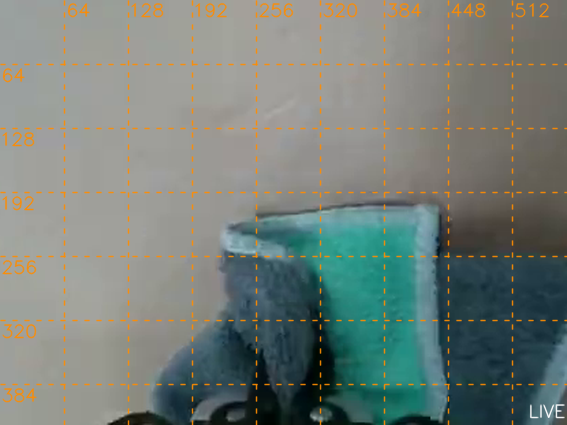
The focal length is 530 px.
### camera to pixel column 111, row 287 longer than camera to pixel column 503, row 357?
yes

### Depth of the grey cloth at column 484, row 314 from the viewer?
5.0 inches

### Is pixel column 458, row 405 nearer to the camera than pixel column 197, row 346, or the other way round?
pixel column 458, row 405

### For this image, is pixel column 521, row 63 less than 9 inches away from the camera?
yes

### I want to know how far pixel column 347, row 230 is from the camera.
5.4 inches

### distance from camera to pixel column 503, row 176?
5.3 inches

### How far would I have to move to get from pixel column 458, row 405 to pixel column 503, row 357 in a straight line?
0.7 inches

